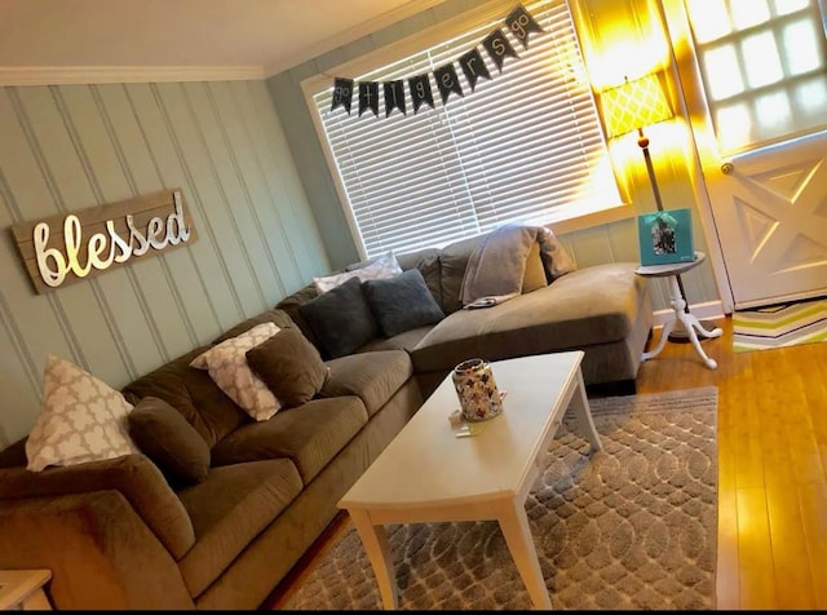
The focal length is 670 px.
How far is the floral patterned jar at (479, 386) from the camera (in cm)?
239.3
